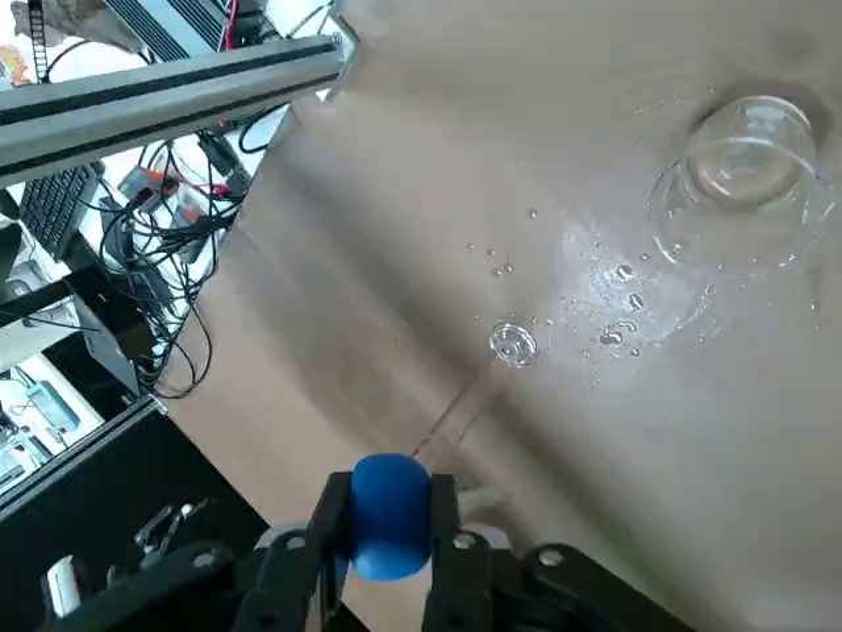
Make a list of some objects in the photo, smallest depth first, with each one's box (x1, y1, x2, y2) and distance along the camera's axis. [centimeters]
clear glass cup: [649, 96, 835, 276]; 39.9 cm
black keyboard: [20, 162, 104, 261]; 106.3 cm
black cable bundle: [91, 141, 242, 399]; 106.6 cm

